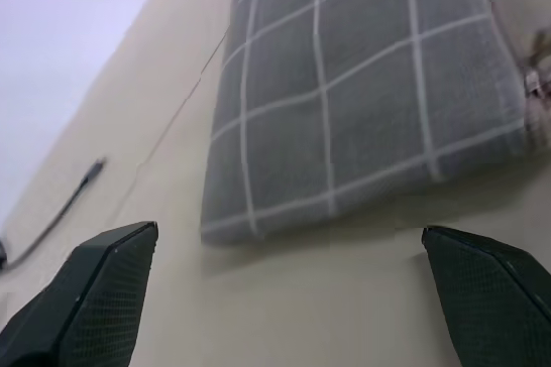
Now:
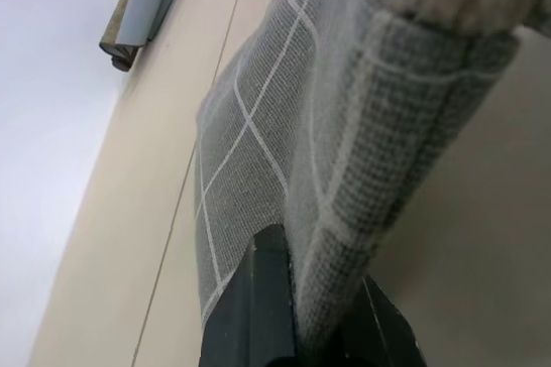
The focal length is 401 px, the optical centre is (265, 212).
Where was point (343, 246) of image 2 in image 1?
moved
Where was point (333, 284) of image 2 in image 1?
moved
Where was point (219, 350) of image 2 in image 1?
on the gripper
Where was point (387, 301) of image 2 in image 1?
on the gripper
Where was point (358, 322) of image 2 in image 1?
on the gripper
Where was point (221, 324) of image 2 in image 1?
on the gripper
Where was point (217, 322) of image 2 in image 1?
on the gripper
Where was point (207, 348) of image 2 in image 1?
on the gripper
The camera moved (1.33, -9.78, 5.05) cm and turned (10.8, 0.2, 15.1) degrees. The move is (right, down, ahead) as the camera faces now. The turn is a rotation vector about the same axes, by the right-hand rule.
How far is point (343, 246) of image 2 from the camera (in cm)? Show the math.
Same point in image 1: it moved, so can't triangulate
Depth by eye ≈ 5.6 cm
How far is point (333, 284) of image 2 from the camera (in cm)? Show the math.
Same point in image 1: it moved, so can't triangulate
Depth by eye ≈ 5.8 cm
